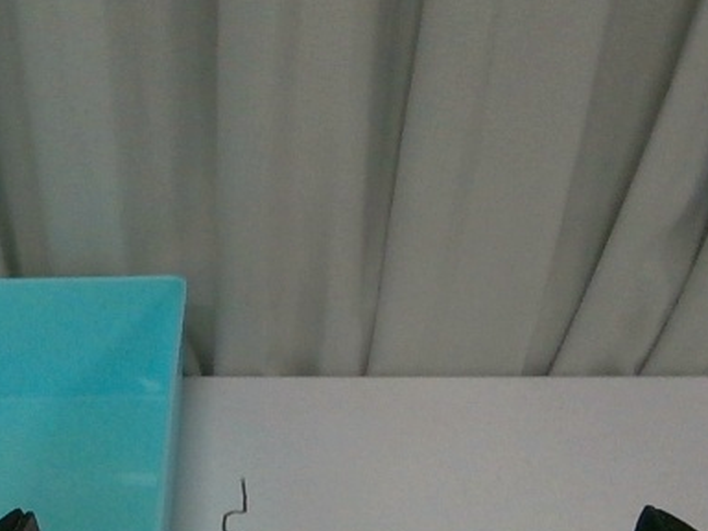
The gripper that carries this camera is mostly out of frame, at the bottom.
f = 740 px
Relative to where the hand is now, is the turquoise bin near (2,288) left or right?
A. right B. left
B
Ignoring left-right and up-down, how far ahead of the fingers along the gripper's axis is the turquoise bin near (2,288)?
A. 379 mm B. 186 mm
A
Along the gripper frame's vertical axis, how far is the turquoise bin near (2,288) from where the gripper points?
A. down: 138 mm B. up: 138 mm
A
